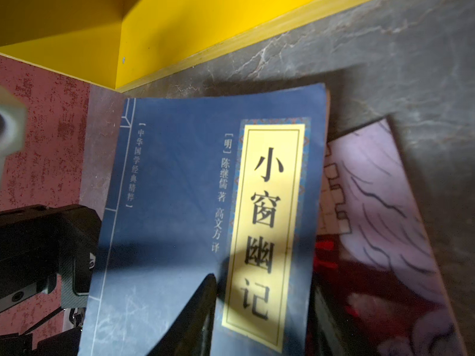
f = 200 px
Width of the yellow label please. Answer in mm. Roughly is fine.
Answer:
29
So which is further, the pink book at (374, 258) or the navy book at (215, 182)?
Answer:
navy book
